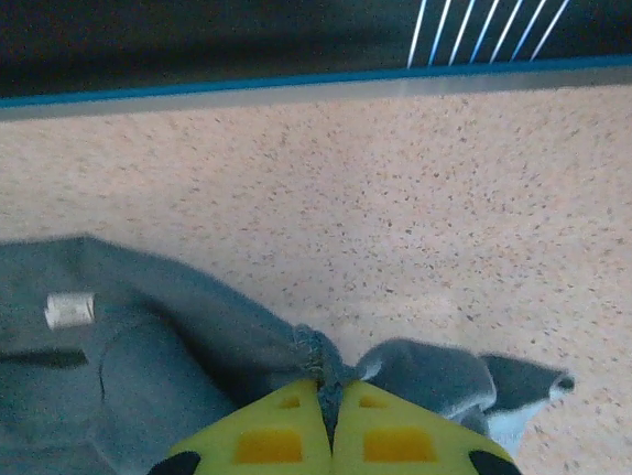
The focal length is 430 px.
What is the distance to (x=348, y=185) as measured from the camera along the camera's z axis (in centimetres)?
32.7

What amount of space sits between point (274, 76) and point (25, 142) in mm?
205

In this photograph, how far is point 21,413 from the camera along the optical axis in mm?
251

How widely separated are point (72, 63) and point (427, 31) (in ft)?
0.923

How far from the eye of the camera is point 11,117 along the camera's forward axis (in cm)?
35.5

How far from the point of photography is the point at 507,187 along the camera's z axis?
324mm

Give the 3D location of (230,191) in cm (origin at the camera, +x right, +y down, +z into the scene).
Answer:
(-6.4, -3.5, 32.7)

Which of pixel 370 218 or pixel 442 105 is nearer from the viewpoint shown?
pixel 370 218

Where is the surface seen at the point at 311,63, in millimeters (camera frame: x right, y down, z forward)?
(-4, -144, 357)

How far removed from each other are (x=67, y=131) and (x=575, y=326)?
0.407 meters

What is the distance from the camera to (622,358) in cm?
27.9

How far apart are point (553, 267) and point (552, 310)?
3.1cm

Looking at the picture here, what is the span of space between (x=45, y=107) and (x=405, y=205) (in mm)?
304

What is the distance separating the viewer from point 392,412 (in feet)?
0.245

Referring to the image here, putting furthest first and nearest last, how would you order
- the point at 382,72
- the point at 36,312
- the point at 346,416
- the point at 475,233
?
the point at 382,72 > the point at 475,233 > the point at 36,312 > the point at 346,416

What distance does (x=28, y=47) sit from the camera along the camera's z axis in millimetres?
327

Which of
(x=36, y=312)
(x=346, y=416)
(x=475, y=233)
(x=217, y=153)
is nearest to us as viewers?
(x=346, y=416)

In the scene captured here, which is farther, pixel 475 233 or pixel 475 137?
pixel 475 137

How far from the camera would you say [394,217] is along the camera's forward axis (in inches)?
12.48

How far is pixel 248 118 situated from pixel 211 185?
6.4cm

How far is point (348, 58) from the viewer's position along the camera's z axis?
1.175ft

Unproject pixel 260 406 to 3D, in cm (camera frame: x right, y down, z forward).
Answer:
(-1.0, 3.1, 7.8)
